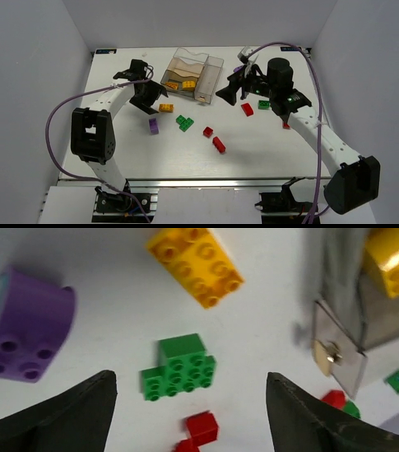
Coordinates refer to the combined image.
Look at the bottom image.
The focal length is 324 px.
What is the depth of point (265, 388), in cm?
36.7
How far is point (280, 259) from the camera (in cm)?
23.0
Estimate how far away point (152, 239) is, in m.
0.181
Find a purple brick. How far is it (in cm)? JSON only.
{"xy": [22, 327], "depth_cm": 14.5}
